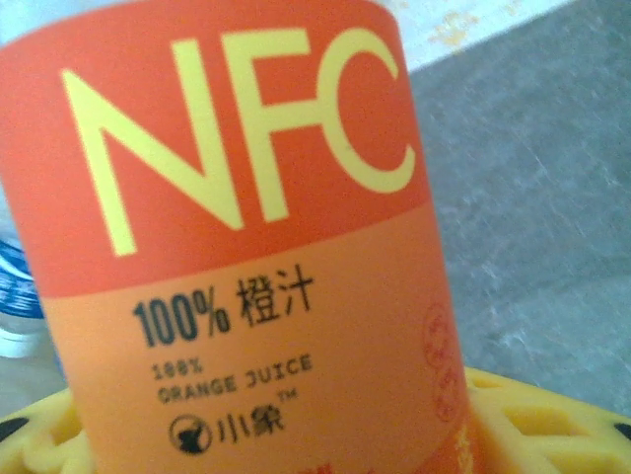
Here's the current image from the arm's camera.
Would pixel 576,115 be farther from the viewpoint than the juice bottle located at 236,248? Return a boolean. true
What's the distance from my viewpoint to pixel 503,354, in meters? Roughly 0.362 m.
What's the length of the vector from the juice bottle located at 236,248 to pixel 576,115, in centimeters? Roughly 48.1 cm.
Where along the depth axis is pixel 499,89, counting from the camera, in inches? I'd say 18.2 in.
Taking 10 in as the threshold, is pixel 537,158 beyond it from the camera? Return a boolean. true
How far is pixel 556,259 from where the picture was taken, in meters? It's 0.371 m away.
